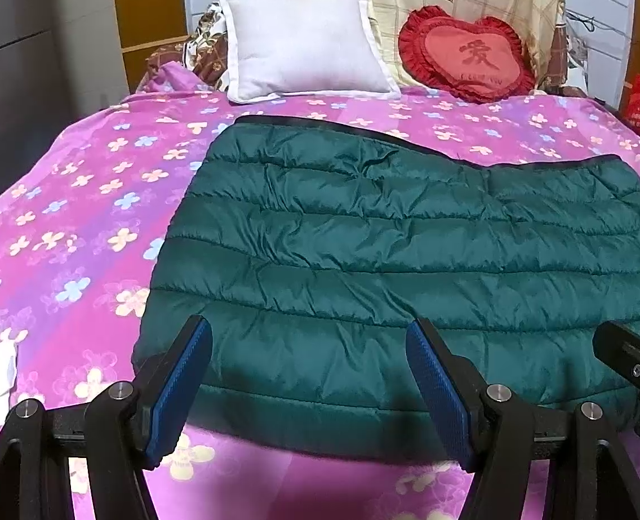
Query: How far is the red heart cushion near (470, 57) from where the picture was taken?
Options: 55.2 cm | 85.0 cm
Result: 85.0 cm
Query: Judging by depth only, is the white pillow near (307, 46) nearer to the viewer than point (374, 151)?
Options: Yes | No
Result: No
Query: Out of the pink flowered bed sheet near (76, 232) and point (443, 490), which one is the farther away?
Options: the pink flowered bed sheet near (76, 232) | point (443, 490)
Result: the pink flowered bed sheet near (76, 232)
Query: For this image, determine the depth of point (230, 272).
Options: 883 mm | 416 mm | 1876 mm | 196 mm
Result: 196 mm
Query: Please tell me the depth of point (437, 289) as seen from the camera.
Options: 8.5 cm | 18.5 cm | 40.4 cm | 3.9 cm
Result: 18.5 cm
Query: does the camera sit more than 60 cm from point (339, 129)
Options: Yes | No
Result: No
